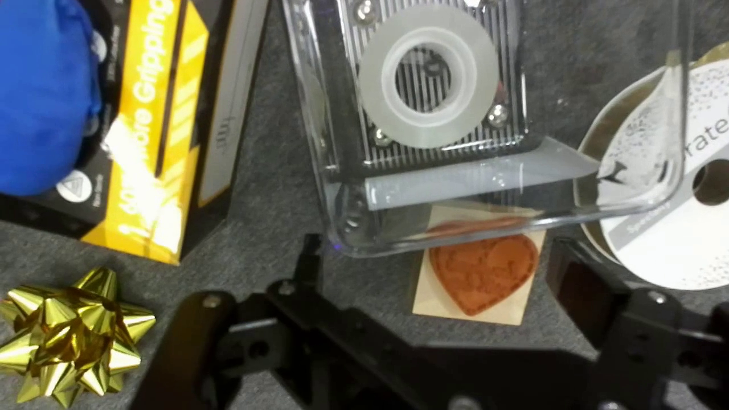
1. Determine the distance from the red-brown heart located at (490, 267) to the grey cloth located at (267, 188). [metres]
0.106 metres.
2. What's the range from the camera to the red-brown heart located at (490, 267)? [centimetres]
18.0 centimetres.
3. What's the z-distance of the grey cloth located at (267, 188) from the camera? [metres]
0.195 metres.
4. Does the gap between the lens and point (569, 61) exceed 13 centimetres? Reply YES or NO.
YES.
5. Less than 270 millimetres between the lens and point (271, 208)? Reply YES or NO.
YES.
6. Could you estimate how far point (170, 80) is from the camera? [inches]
4.9 inches.
